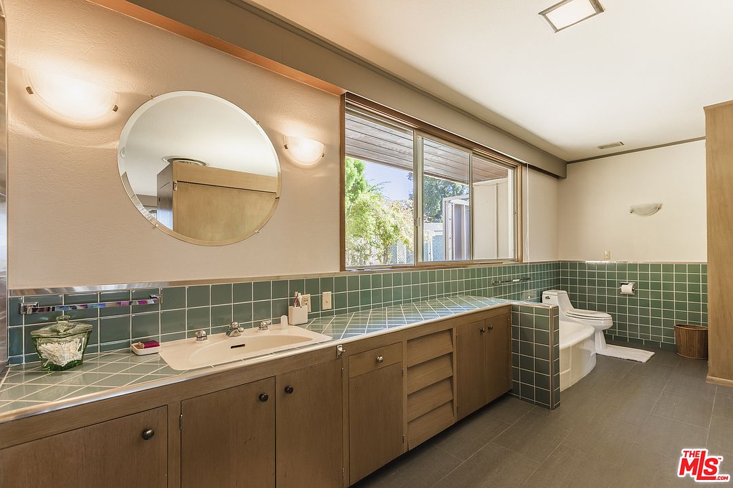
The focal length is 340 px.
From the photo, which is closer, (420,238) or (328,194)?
(328,194)

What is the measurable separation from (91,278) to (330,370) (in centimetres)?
110

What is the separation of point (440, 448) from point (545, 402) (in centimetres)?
106

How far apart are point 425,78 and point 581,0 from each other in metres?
1.05

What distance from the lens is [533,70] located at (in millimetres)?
2500

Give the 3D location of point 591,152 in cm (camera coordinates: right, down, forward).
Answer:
(297, -121, 453)

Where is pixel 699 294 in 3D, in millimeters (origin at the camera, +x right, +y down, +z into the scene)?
(3859, 586, 3979)

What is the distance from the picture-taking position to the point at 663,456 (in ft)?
6.69

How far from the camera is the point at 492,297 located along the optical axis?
358 cm

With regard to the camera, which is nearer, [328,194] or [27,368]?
[27,368]

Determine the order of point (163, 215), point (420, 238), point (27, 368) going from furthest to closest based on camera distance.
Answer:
point (420, 238)
point (163, 215)
point (27, 368)

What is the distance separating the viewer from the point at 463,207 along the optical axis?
3.52 m

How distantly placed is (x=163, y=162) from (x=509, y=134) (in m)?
3.44

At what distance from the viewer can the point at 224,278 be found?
1811 mm

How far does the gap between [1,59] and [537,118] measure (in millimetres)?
3753

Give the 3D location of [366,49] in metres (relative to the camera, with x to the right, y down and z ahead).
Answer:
(0.00, -1.25, 2.21)

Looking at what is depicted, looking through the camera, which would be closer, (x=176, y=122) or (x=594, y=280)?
(x=176, y=122)

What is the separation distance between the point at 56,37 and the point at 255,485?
1961 mm

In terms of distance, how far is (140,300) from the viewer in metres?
1.52

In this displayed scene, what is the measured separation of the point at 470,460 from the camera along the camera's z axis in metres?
2.01

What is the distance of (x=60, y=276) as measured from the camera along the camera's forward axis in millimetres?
1383

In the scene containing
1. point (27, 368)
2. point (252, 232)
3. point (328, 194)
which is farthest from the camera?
point (328, 194)

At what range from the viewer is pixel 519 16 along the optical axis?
1924mm
